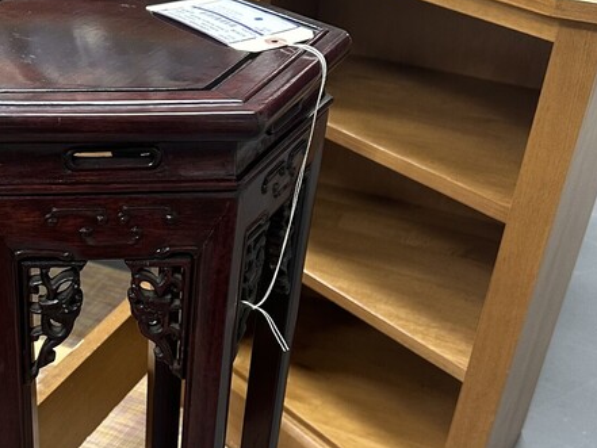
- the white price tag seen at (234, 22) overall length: 13 cm
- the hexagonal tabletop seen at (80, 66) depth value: 115 cm
